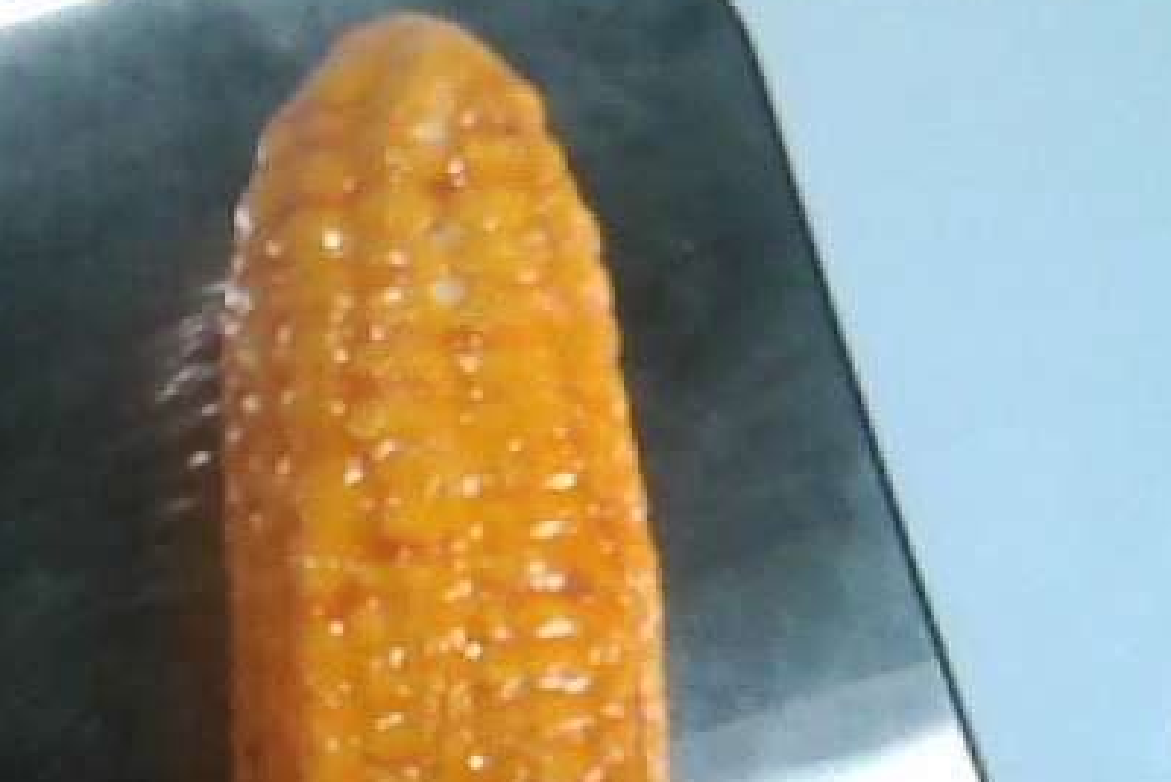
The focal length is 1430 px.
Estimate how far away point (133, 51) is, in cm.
14.9
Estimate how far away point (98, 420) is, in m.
0.144
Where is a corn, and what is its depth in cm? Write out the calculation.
Pixel: (449, 721)
Edge pixels: (236, 699), (661, 685)
Size in the image = √((661 - 236)² + (699 - 685)²) = 425 px
Actual size ≈ 3.5 cm
Depth = focal length × actual size / size in the image = 1430 × 3.5 / 425 = 11.8 cm
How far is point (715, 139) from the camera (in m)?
0.177
